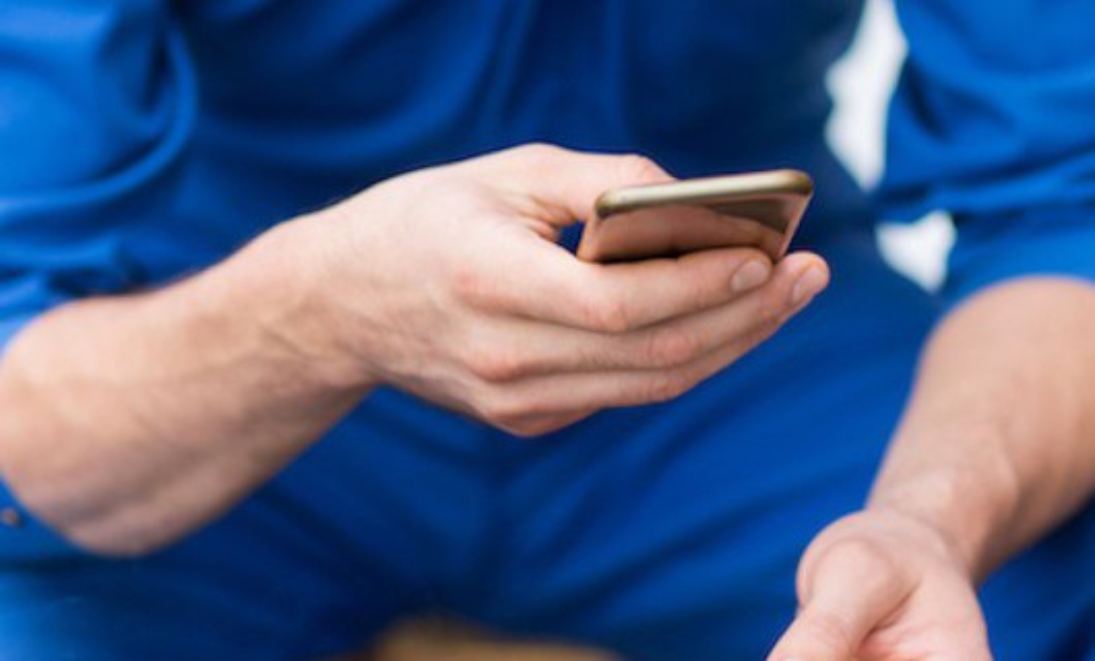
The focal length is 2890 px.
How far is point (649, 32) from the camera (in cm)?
116.5
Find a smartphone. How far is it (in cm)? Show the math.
Location: (697, 215)
Edges: (583, 232), (808, 201)
Apparent size = √((808 − 583)² + (232 − 201)²) = 227 px
Actual size ≈ 6.9 cm
Distance from the camera = focal length × actual size / apparent size = 2890 × 6.9 / 227 = 87.8 cm
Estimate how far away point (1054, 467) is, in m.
1.090
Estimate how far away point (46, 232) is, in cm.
108.2
